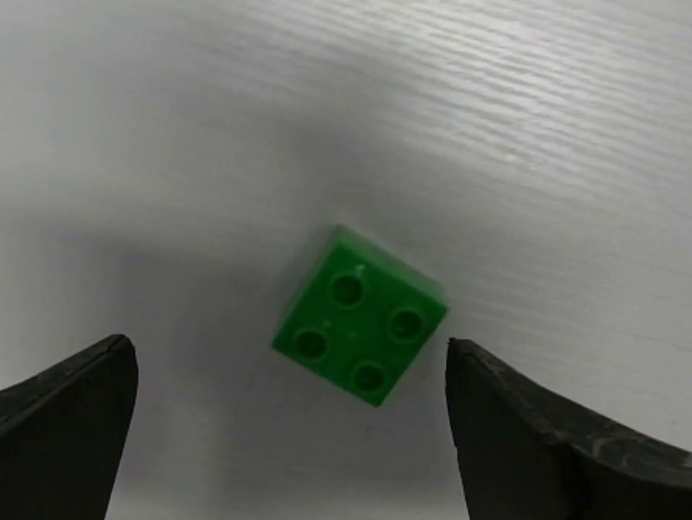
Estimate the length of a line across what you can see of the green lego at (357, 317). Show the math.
Actual size ≈ 3.2 cm
Edge pixels: (304, 284), (416, 354)
Apparent size = √((416 - 304)² + (354 - 284)²) = 132 px
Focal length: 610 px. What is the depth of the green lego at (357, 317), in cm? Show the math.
Depth = focal length × actual size / apparent size = 610 × 3.2 / 132 = 14.8 cm
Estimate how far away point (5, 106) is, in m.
0.159
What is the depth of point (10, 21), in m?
0.152
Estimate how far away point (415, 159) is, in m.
0.154
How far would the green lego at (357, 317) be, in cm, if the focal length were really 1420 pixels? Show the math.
Depth = focal length × actual size / apparent size = 1420 × 3.2 / 132 = 34.4 cm
